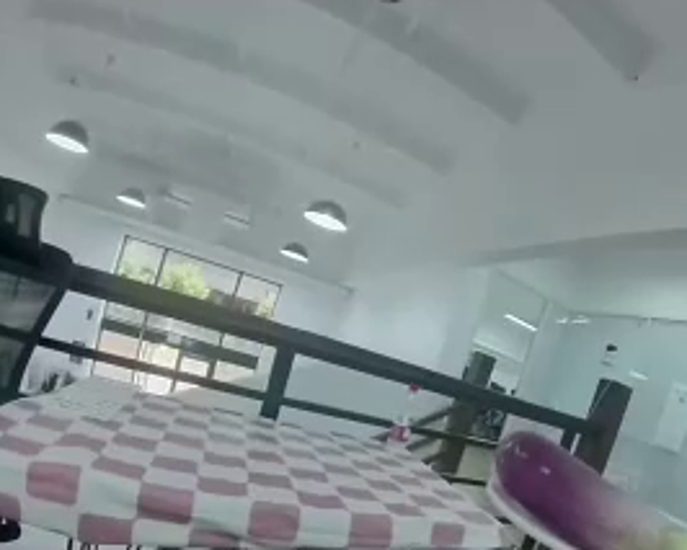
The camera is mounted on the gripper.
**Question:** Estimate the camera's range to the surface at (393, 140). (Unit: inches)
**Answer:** ~201.8 inches

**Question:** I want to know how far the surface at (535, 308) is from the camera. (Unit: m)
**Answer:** ~4.854 meters

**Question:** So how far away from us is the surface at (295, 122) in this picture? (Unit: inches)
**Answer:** ~211.3 inches

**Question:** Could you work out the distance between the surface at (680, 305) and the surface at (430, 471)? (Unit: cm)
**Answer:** ~412.5 centimeters

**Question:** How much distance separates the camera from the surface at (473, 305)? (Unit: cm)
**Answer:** ~426.9 centimeters

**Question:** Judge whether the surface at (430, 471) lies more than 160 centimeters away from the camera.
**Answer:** no

